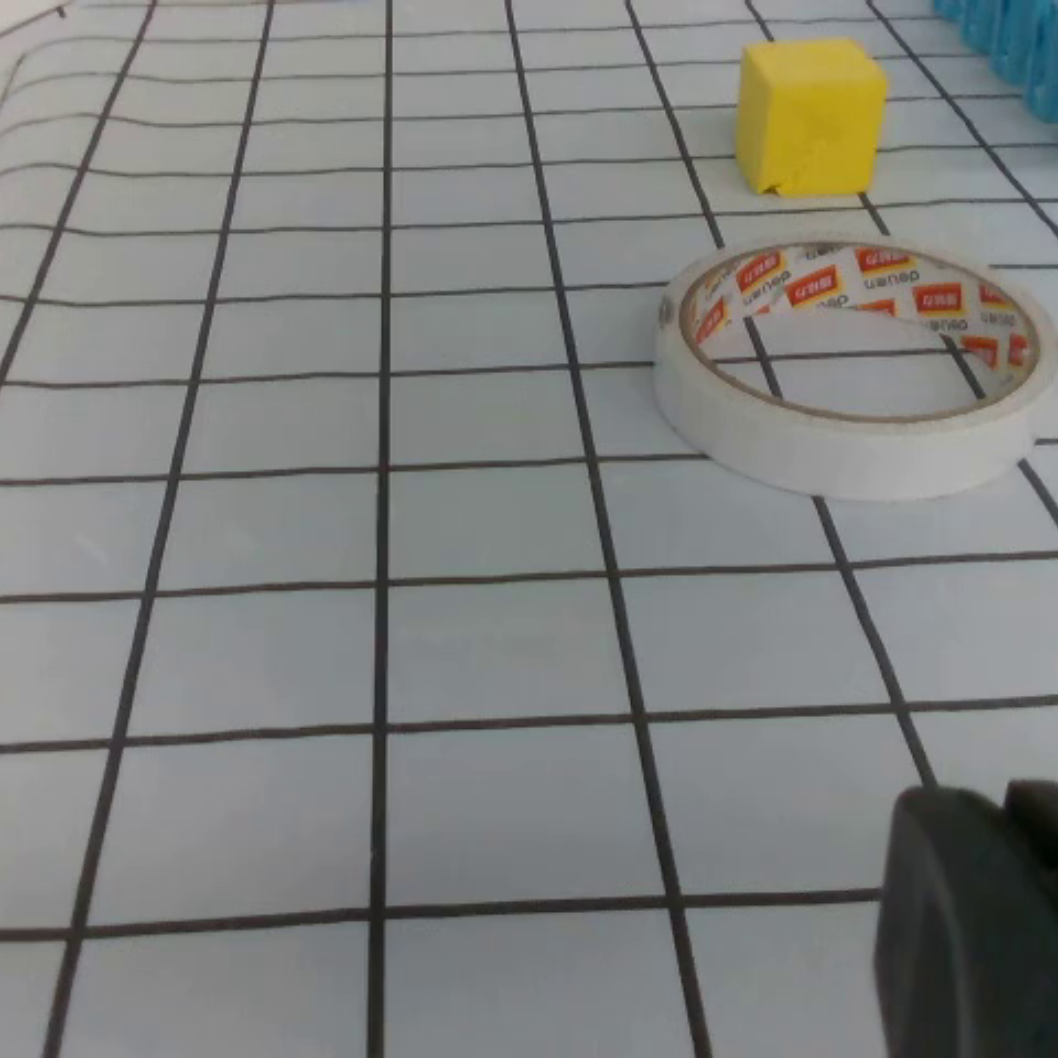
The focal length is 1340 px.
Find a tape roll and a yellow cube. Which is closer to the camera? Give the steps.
Tape roll: at (792, 446), depth ≈ 30.9 cm
Yellow cube: at (812, 93), depth ≈ 41.3 cm
Compare the depths: 30.9 < 41.3
Answer: tape roll
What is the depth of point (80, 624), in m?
0.282
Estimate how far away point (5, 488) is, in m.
0.319
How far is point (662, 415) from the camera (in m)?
0.339
